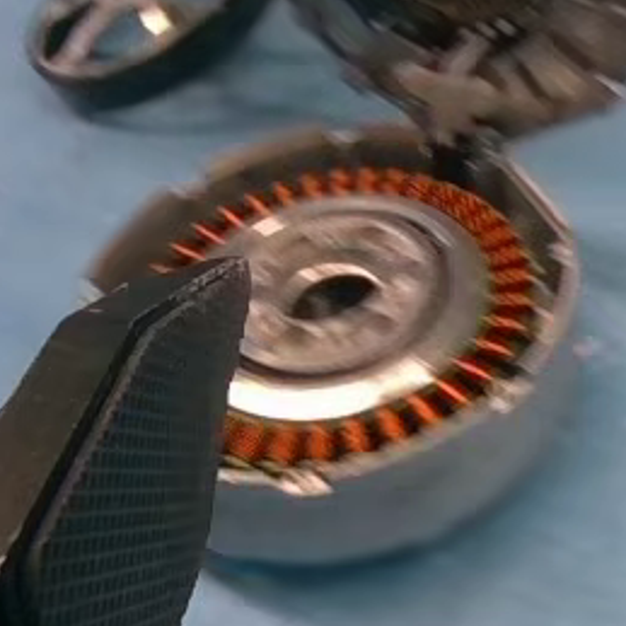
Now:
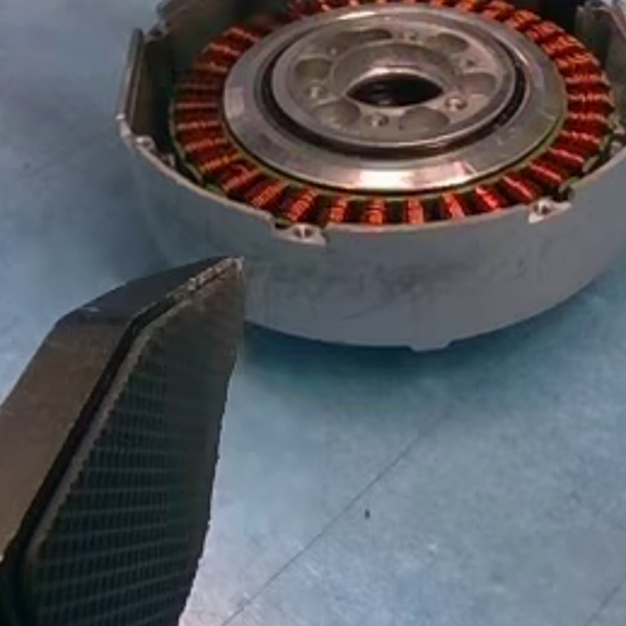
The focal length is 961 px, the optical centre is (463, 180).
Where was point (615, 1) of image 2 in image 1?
[503, 156]
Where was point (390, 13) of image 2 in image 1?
[300, 213]
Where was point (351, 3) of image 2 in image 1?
[258, 210]
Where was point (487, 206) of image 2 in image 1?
[454, 402]
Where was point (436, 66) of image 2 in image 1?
[361, 262]
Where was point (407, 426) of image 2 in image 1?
[430, 611]
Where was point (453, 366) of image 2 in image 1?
[453, 538]
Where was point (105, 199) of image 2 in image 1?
hidden
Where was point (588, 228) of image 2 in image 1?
[544, 392]
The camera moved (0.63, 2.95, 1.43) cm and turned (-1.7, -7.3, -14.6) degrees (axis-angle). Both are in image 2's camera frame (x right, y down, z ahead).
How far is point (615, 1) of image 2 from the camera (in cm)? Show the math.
Match in image 1: (503, 156)
Lens distortion: small
Corrected for the turn = (503, 156) rotated by (1.7, 7.3, 14.6) degrees = (634, 154)
Parallax in y = 154 - 1 = 153 px
Pixels from centre = 154 - 180 = -26 px
Depth = (focal length · move down - pixels from centre · move ahead) / parallax = (961 · 2.95 - (-26) · 1.43) / 153 = (2834.95 - (-37.18)) / 153 = 2872.13 / 153 = 18.8 cm
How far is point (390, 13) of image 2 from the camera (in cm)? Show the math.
Match in image 1: (300, 213)
Lens distortion: small
Corrected for the turn = (300, 213) rotated by (1.7, 7.3, 14.6) degrees = (423, 158)
Parallax in y = 158 - 13 = 145 px
Pixels from centre = 158 - 180 = -22 px
Depth = (focal length · move down - pixels from centre · move ahead) / parallax = (961 · 2.95 - (-22) · 1.43) / 145 = (2834.95 - (-31.46)) / 145 = 2866.41 / 145 = 19.8 cm
